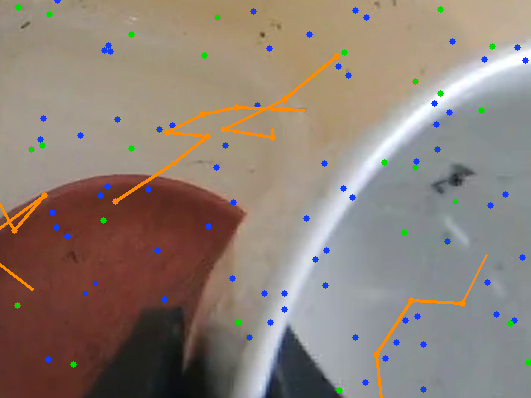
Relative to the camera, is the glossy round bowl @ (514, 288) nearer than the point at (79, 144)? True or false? true
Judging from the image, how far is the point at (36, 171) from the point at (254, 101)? 0.10 m
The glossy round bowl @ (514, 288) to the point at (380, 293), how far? 0.03 m
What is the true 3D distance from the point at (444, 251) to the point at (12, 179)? 0.14 m
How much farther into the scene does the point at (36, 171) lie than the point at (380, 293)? 0.08 m
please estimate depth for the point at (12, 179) 0.24 m
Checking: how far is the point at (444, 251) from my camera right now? 0.16 m
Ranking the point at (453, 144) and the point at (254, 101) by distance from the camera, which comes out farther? the point at (254, 101)
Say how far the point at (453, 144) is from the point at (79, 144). 0.15 m
